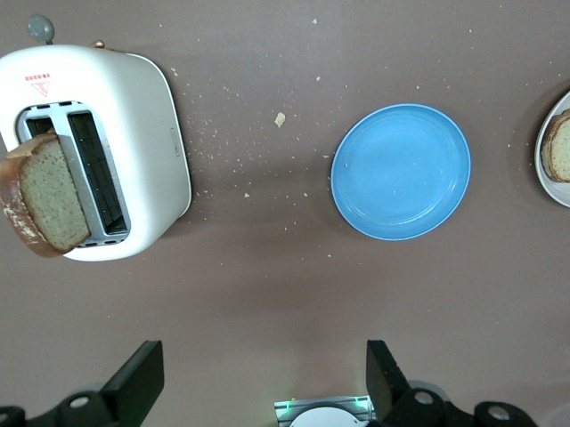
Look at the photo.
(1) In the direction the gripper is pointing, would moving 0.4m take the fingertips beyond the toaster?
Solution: Yes
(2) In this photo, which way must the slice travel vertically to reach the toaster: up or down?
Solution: Up
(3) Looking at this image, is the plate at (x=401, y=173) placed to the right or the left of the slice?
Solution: Right
